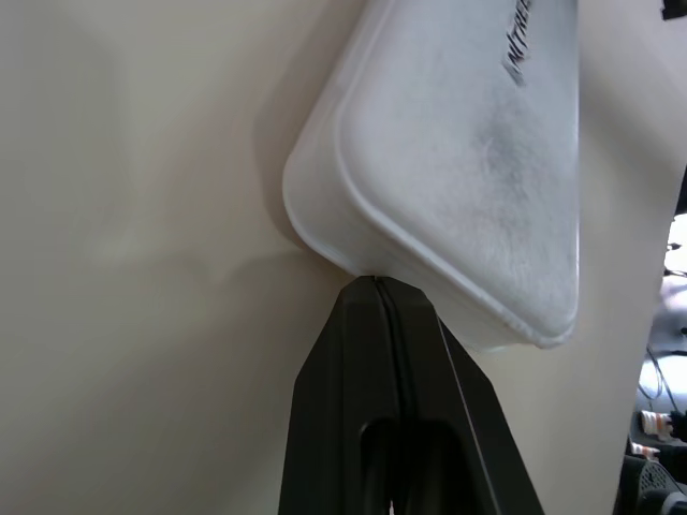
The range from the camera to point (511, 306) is 9.5cm.
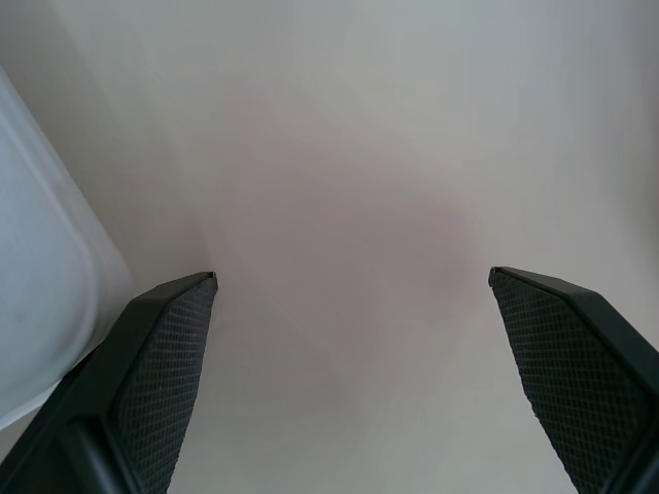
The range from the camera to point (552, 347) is 7.6cm.
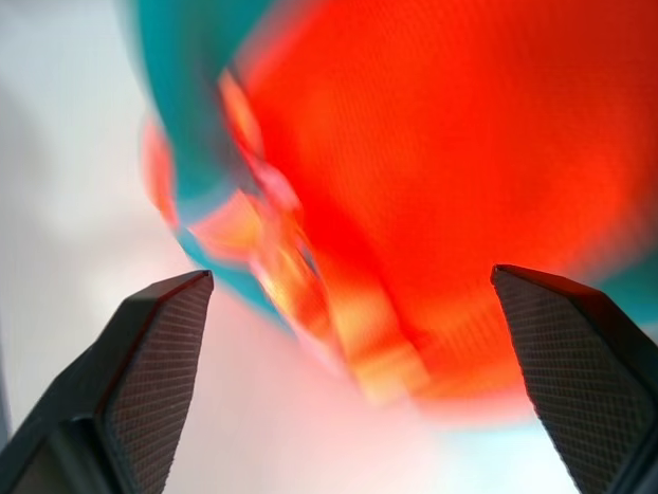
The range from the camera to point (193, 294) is 9.2cm.
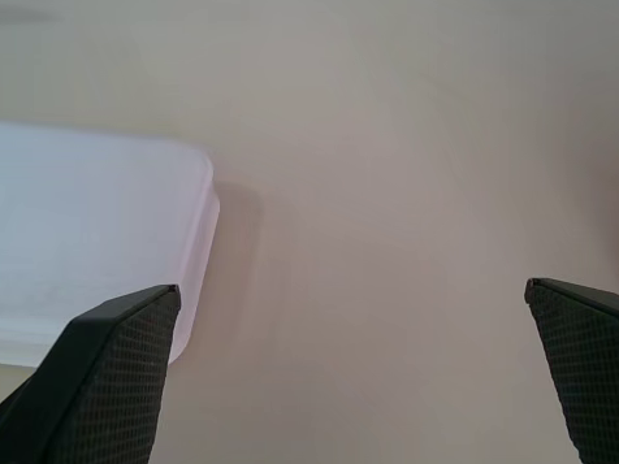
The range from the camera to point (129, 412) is 7.5cm.
